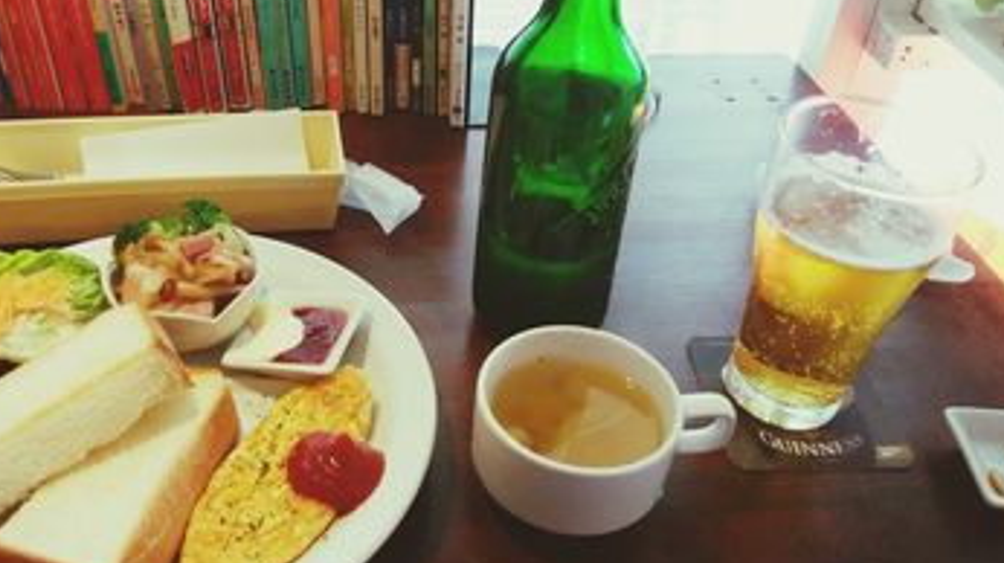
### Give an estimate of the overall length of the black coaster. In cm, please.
10.1 cm

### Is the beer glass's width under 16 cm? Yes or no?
yes

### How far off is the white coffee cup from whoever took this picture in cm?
42.8 cm

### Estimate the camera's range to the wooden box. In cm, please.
58.5 cm

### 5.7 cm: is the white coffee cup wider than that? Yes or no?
yes

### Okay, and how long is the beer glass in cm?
14.0 cm

